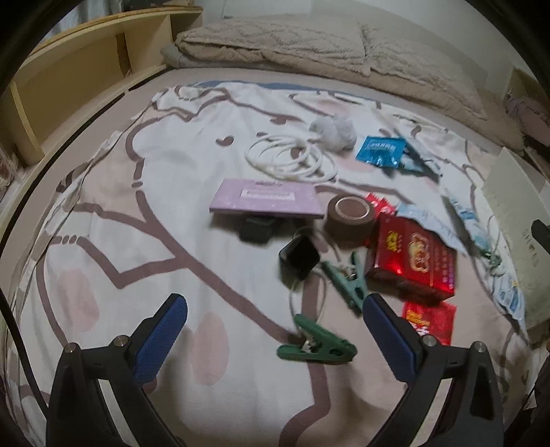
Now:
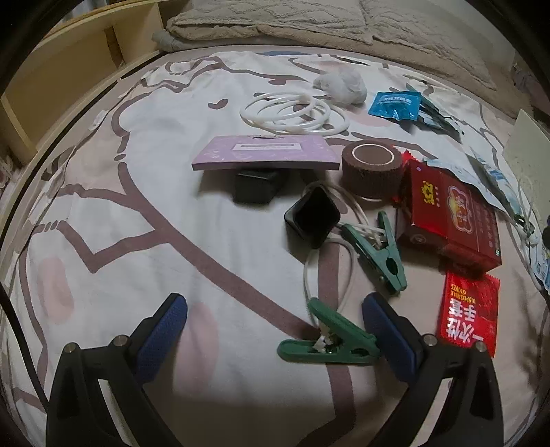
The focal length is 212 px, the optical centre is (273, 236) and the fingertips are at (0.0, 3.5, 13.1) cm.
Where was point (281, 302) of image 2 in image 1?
[274, 318]
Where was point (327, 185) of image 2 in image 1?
[313, 230]
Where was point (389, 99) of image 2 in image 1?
[376, 145]
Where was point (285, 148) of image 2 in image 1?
[282, 197]
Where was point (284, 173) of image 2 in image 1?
[280, 218]
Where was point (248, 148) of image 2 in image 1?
[252, 195]
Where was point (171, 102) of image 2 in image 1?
[181, 134]
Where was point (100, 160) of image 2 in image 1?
[116, 183]
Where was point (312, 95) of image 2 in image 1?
[308, 138]
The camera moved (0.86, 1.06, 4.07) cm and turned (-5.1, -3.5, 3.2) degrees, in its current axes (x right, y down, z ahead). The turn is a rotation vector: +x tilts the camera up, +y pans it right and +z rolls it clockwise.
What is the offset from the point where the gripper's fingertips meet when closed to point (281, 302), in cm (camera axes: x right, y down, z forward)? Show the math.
Match in image 1: (274, 318)
Lens distortion: small
Without the rotation = (274, 318) rotated by (5.1, 3.5, -3.2) degrees = (291, 297)
Disparity in x = 291 - 281 = 10 px
Pixels from centre = 291 - 273 = 18 px
Depth = (focal length * move right - pixels from centre * move ahead) / disparity = (212 * 0.86 - 18 * 4.07) / 10 = (182.32 - 73.26) / 10 = 109.06 / 10 = 10.9 cm
Right of the camera = (x - centre x) * depth / focal length = (281 - 273) * 10.9 / 212 = 0.4 cm
Down from the camera = (y - centre y) * depth / focal length = (302 - 236) * 10.9 / 212 = 3.4 cm
From the fingertips = (right, down, depth) - fingertips = (0.4, 3.4, 10.9) - (0.0, 3.5, 13.1) = (0.4, -0.1, -2.2) cm
Is that point where the fingertips would close? yes
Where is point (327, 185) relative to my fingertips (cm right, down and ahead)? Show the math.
Match in image 1: (313, 230)
Lens distortion: too large to triangulate
Depth: about 14.1 cm
Right of the camera: about 3.8 cm
Down from the camera: about -3.5 cm
From the fingertips = (right, down, depth) - fingertips = (3.8, -3.5, 14.1) - (0.0, 3.5, 13.1) = (3.8, -7.0, 1.0) cm
Is that point where the fingertips would close? no
